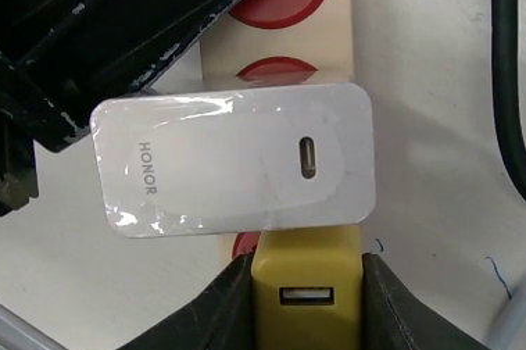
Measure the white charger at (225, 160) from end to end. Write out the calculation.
True span ≈ 5.6 cm
Edges: (99, 170), (372, 150)
Span in pixels = √((372 − 99)² + (170 − 150)²) = 274 px
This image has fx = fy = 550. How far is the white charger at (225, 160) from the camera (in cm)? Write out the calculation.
Distance = focal length × true span ÷ span in pixels = 550 × 5.6 ÷ 274 = 11.2 cm
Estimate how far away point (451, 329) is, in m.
0.093
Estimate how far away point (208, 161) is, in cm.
11.1
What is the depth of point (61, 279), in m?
0.256
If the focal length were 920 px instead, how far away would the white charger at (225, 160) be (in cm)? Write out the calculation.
Distance = focal length × true span ÷ span in pixels = 920 × 5.6 ÷ 274 = 18.8 cm
